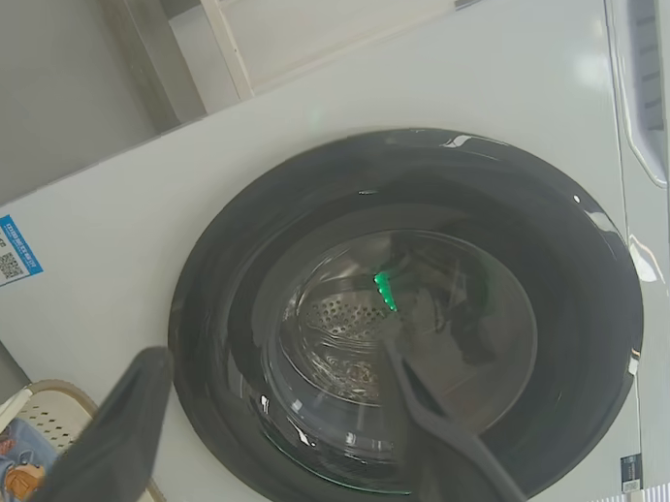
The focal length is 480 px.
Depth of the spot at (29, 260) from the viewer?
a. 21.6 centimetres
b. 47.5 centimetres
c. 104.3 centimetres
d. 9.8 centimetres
b
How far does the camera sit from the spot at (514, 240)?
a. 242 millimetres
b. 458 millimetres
b
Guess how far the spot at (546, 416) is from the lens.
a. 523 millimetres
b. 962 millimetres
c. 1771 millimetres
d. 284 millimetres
a
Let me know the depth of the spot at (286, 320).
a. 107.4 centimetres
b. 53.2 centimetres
b
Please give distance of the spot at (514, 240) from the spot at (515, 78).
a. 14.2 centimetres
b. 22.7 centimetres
a
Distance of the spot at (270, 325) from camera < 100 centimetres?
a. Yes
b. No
a
